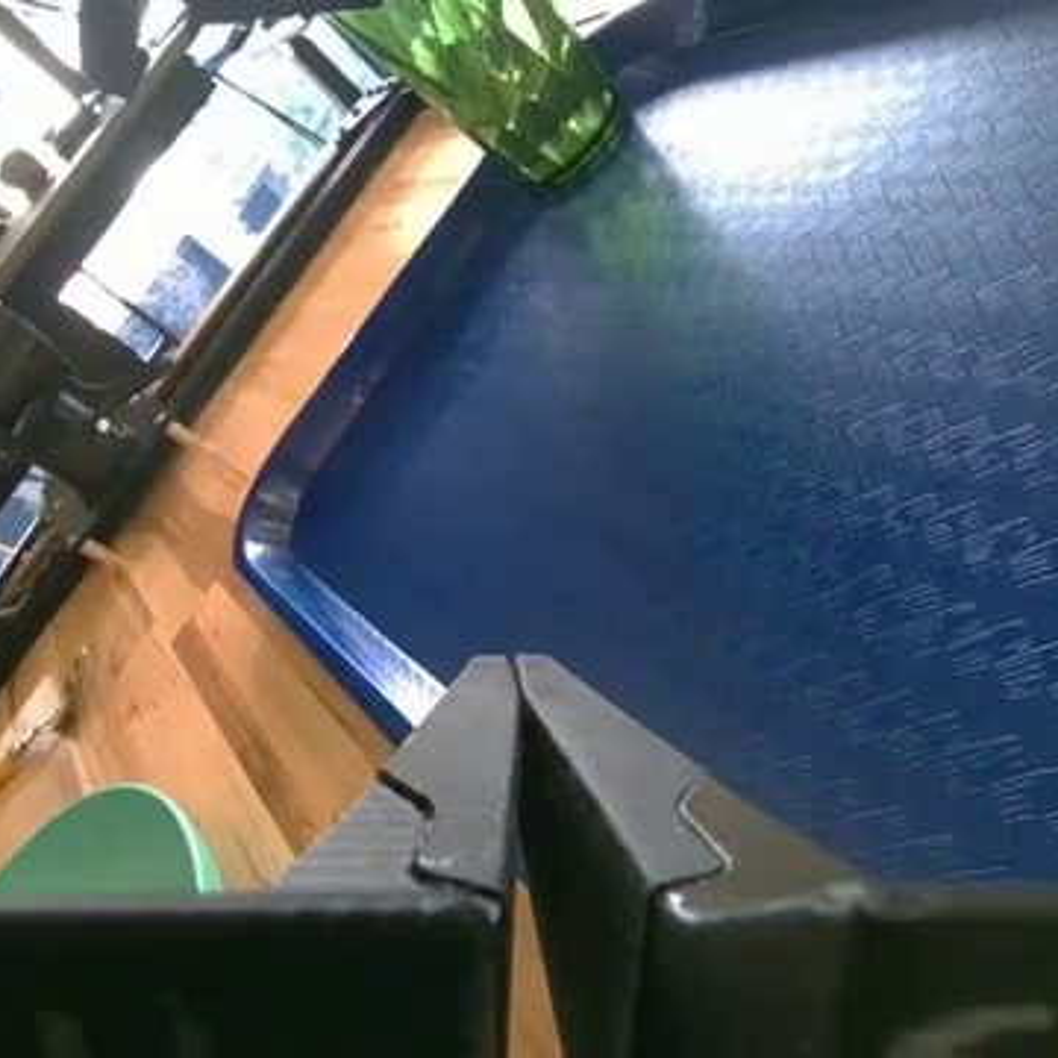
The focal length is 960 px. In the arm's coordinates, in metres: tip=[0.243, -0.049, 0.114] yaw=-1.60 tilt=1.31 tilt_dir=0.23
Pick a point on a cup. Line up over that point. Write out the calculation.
Cup: at (495, 72)
Going straight down, the gripper lands at: (993, 1025)
Gap right in the picture ≈ -0.018 m
Gap up in the picture ≈ 0.403 m
Picture right, in the arm's axes = (cos(yaw), sin(yaw)) = (cos(-1.60), sin(-1.60)) = (-0.029, -1.000)
Picture up, in the arm's axes = (-sin(yaw), cos(yaw)) = (1.000, -0.029)
Move = gap right × picture right + gap up × picture up = -0.018 × (-0.029, -1.000) + 0.403 × (1.000, -0.029) = (0.404, 0.006) m
Goal = tip + move = (0.243, -0.049) + (0.404, 0.006) = (0.647, -0.043) m
Distance to move = √(0.404² + 0.006²) = 0.404 m
Lined up to begin with (within 0.02 m)? 0.404 ≥ 0.02, so no
